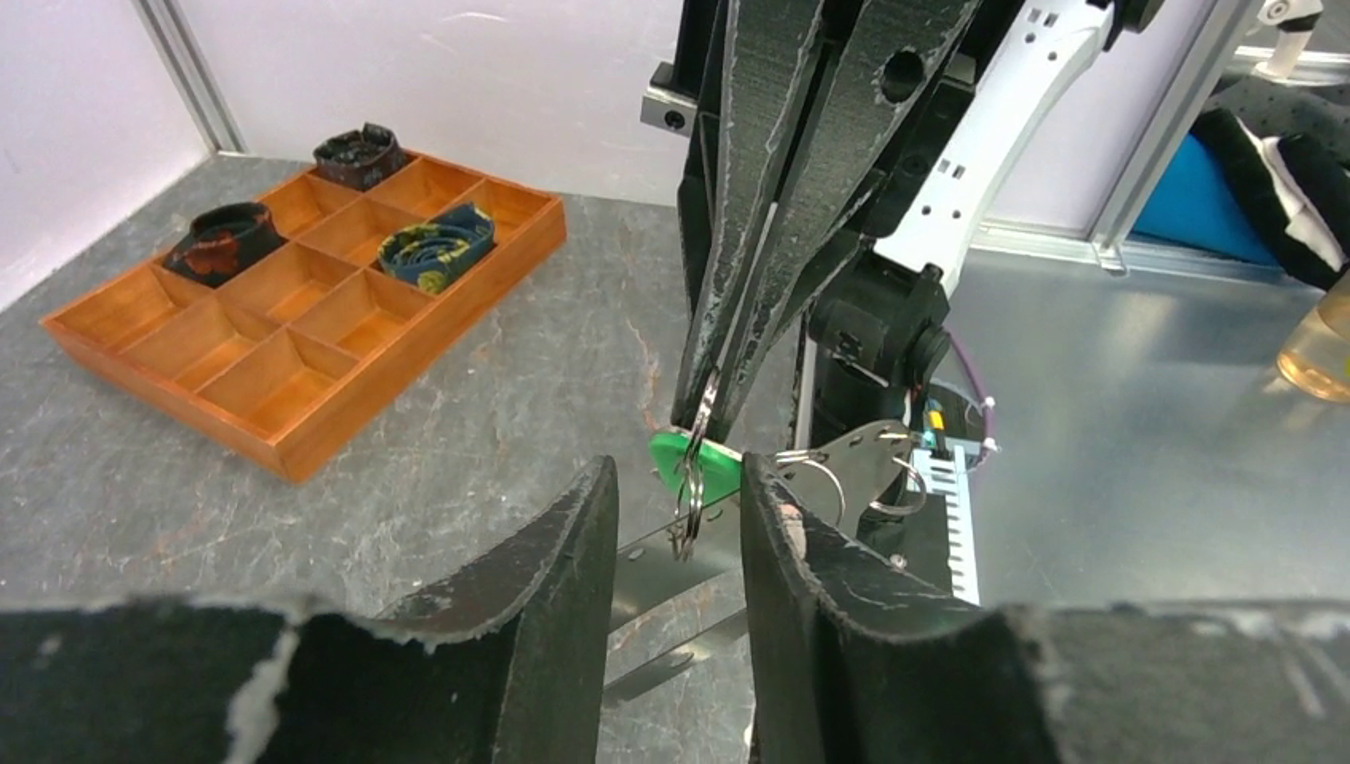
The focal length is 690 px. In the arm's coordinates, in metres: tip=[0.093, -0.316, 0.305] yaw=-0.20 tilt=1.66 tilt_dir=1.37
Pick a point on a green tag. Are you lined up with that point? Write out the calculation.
Green tag: pixel (718, 460)
Going straight down, the gripper lands at: (676, 470)
Error right in the picture ≈ 0.009 m
Error up in the picture ≈ -0.001 m
Picture right, in the arm's axes = (cos(yaw), sin(yaw)) = (cos(-0.20), sin(-0.20)) = (0.980, -0.199)
Picture up, in the arm's axes = (-sin(yaw), cos(yaw)) = (0.199, 0.980)
Move = error right × picture right + error up × picture up = 0.009 × (0.980, -0.199) + (-0.001) × (0.199, 0.980) = (0.009, -0.003) m
New position = tip + move = (0.093, -0.316) + (0.009, -0.003) = (0.102, -0.319) m
Length of the move = √(0.009² + (-0.003)²) = 0.009 m
Lined up (within 0.02 m)? 0.009 < 0.02, so yes
